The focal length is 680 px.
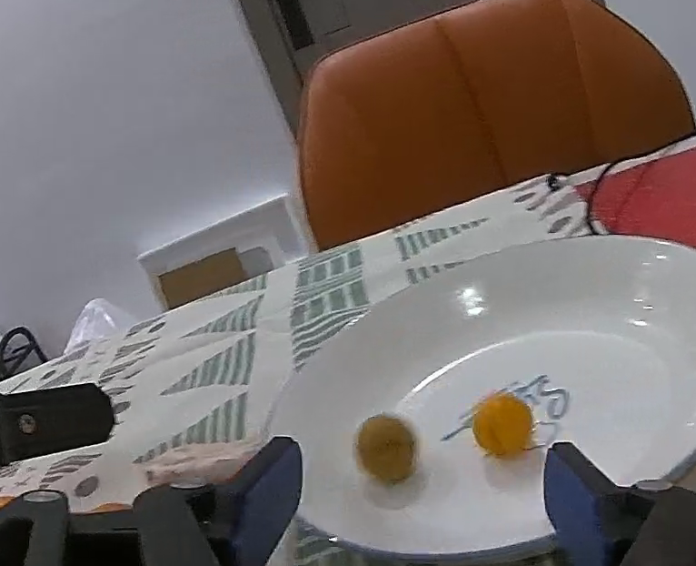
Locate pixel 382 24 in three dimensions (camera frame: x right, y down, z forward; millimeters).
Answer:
(80, -664, 1655)

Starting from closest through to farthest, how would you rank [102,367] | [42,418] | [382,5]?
[42,418], [102,367], [382,5]

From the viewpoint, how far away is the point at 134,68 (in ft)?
5.607

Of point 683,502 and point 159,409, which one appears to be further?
point 159,409

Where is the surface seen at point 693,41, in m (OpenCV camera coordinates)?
(0.698, -0.503, 1.198)

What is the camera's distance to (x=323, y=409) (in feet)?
1.019

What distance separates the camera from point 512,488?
0.246m

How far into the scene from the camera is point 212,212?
6.064 ft

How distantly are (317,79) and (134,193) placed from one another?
1162 mm

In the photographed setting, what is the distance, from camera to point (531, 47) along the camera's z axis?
2.598 ft

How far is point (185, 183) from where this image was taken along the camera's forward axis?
182.1 cm

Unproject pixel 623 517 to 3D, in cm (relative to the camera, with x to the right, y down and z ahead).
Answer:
(4.0, 3.4, 8.9)

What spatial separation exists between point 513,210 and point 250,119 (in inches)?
53.61

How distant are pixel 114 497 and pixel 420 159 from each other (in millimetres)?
562

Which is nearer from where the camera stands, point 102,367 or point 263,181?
point 102,367

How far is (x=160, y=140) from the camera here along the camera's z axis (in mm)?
1781

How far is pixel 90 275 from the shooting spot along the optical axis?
1924 millimetres

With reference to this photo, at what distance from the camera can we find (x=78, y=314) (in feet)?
6.442

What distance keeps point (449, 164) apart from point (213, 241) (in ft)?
3.770

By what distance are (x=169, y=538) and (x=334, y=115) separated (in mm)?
742

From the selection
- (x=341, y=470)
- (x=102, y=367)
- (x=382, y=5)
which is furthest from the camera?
(x=382, y=5)

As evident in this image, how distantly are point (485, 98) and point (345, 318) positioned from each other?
1.585 ft
